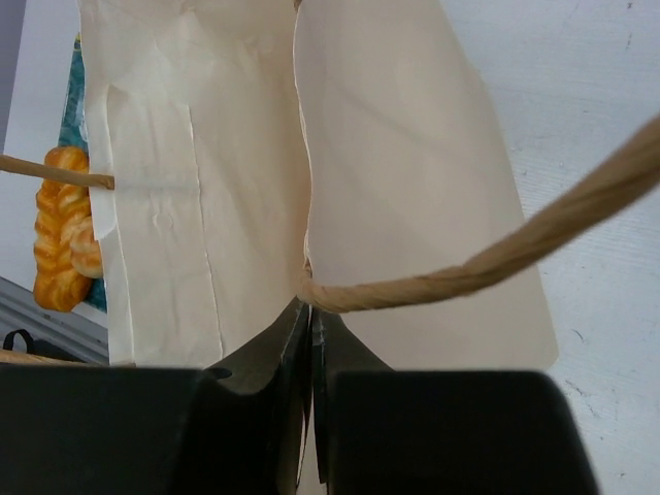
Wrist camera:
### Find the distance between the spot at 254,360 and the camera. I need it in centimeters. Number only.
8.3

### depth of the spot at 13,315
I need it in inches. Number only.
26.3

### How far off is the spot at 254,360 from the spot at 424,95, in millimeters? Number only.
230

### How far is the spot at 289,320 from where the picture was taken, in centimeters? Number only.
11.0

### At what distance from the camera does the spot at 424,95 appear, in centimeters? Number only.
26.0

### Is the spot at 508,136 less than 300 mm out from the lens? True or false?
False.

